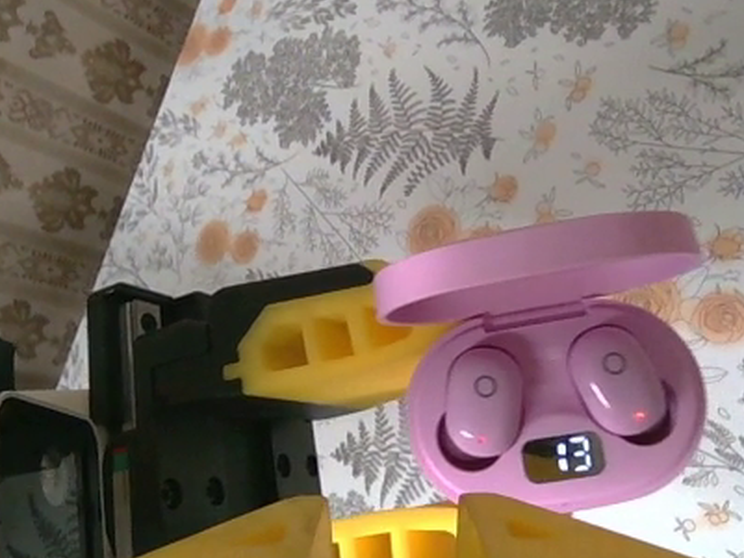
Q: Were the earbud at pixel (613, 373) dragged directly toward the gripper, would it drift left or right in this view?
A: left
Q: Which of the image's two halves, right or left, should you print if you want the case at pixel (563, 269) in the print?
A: right
